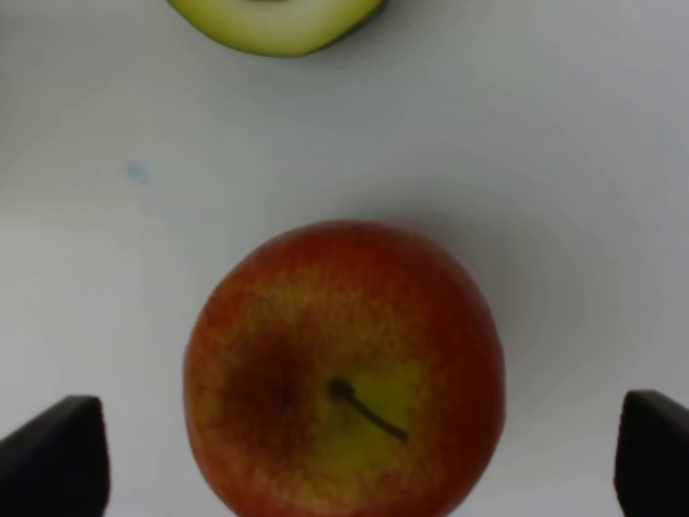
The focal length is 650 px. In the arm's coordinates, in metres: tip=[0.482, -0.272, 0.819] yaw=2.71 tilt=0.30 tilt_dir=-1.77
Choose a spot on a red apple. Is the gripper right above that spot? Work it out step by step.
Red apple: pixel (342, 372)
Spot straight below the gripper: (371, 395)
Gap right in the picture ~ -0.007 m
Gap up in the picture ~ 0.005 m
Picture right, in the arm's axes = (cos(yaw), sin(yaw)) = (cos(2.71), sin(2.71)) = (-0.908, 0.418)
Picture up, in the arm's axes = (-sin(yaw), cos(yaw)) = (-0.418, -0.908)
Move = gap right * picture right + gap up * picture up = -0.007 * (-0.908, 0.418) + 0.005 * (-0.418, -0.908) = (0.004, -0.007) m
Goal = tip + move = (0.482, -0.272) + (0.004, -0.007) = (0.486, -0.279) m
Distance to move = sqrt(0.004**2 + (-0.007)**2) = 0.008 m
Lined up (within 0.02 m)? 0.008 < 0.02, so yes
